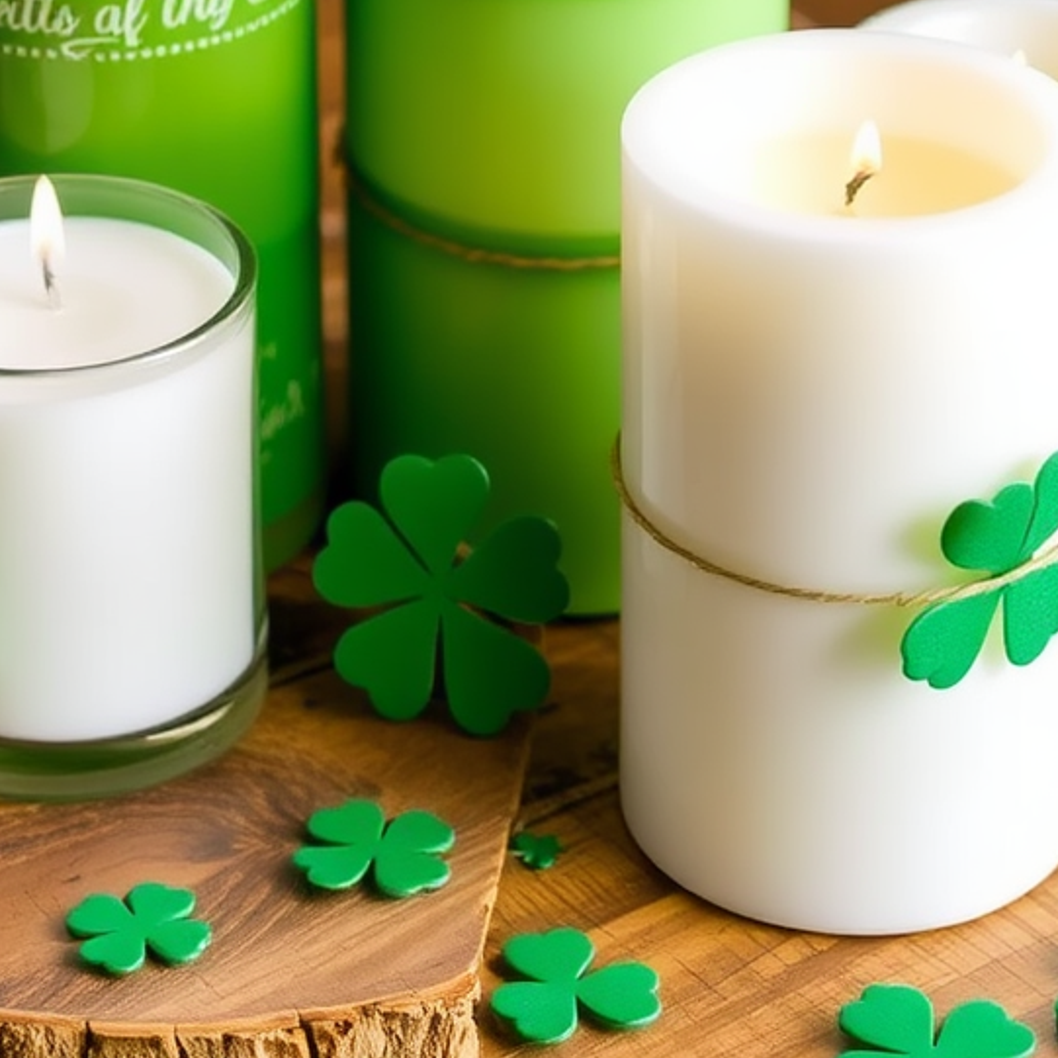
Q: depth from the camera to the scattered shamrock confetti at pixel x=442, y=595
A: about 84.0 cm
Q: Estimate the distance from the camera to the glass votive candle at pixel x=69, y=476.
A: about 78.8 cm
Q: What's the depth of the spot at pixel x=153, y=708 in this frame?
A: about 81.3 cm
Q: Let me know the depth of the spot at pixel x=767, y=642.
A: about 78.4 cm
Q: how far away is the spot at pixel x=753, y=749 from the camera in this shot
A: about 79.2 cm
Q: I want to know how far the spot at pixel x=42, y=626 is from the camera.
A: about 80.1 cm
